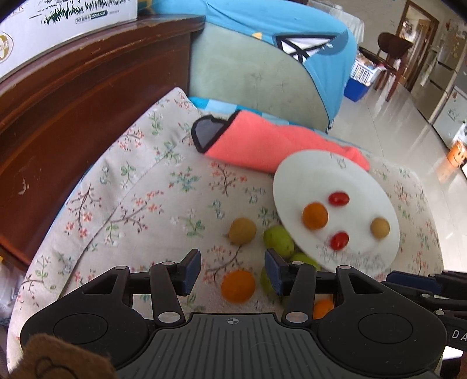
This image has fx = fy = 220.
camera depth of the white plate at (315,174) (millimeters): 300
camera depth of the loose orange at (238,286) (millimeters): 177
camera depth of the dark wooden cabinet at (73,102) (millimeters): 165
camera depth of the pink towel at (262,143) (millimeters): 302
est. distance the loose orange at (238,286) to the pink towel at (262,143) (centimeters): 20
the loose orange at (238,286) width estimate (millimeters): 31
